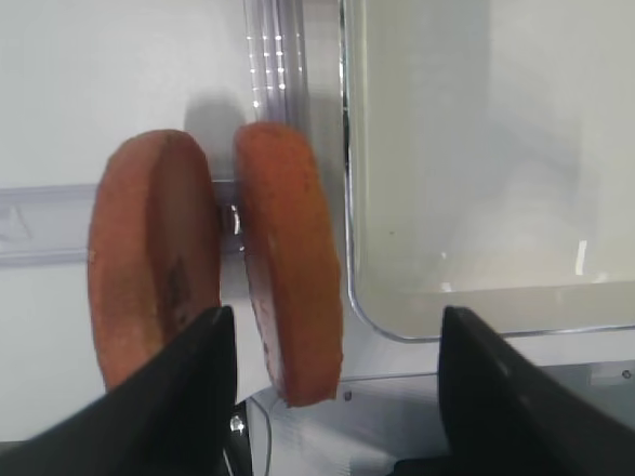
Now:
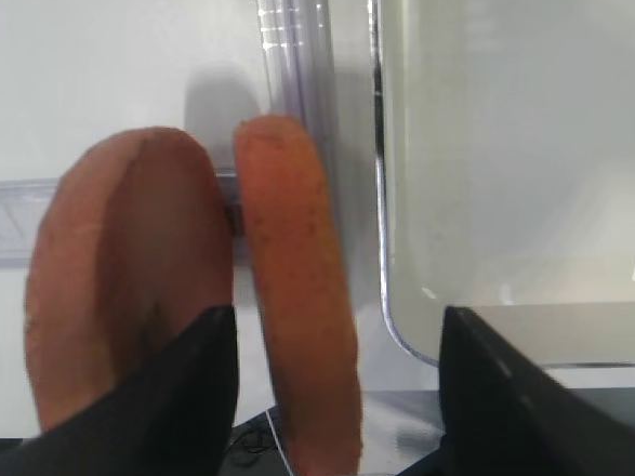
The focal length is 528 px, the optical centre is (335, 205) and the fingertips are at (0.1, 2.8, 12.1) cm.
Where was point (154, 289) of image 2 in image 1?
[177, 247]
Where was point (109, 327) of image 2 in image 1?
[153, 263]
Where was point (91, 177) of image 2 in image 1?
[134, 156]
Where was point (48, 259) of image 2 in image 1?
[107, 209]
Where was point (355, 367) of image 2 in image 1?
[338, 294]
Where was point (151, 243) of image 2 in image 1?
[175, 213]
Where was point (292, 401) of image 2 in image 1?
[291, 317]
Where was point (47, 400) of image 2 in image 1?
[106, 318]
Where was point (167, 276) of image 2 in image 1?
[184, 241]
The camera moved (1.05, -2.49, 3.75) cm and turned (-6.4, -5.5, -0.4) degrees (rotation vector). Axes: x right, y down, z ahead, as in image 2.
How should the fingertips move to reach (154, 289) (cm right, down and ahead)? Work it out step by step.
Match in image 1: (177, 247)
Lens distortion: small
With the camera's turn undone = (177, 247) rotated by (6.4, 5.5, 0.4) degrees = (231, 187)
Disparity in y = 187 − 289 = -102 px
Pixels from centre = 187 − 205 = -18 px
Depth = (focal length × move down − pixels from centre × move ahead) / disparity = (528 × (-2.49) − (-18) × 3.75) / (-102) = (-1314.72 − (-67.5)) / (-102) = -1247.22 / (-102) = 12.2 cm
Right of the camera = (x − centre x) × depth / focal length = (154 − 335) × 12.2 / 528 = -4.2 cm
Down from the camera = (y − centre y) × depth / focal length = (289 − 205) × 12.2 / 528 = 1.9 cm
From the fingertips = (right, down, depth) − fingertips = (-4.2, 1.9, 12.2) − (0.1, 2.8, 12.1) = (-4.3, -0.9, 0.1) cm
Between the fingers? maybe
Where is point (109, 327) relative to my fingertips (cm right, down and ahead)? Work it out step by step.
Match in image 1: (153, 263)
Lens distortion: small
With the camera's turn undone = (153, 263) rotated by (6.4, 5.5, 0.4) degrees = (209, 202)
Disparity in y = 202 − 327 = -125 px
Pixels from centre = 202 − 205 = -3 px
Depth = (focal length × move down − pixels from centre × move ahead) / disparity = (528 × (-2.49) − (-3) × 3.75) / (-125) = (-1314.72 − (-11.25)) / (-125) = -1303.47 / (-125) = 10.4 cm
Right of the camera = (x − centre x) × depth / focal length = (109 − 335) × 10.4 / 528 = -4.5 cm
Down from the camera = (y − centre y) × depth / focal length = (327 − 205) × 10.4 / 528 = 2.4 cm
From the fingertips = (right, down, depth) − fingertips = (-4.5, 2.4, 10.4) − (0.1, 2.8, 12.1) = (-4.6, -0.4, -1.7) cm
Between the fingers? maybe
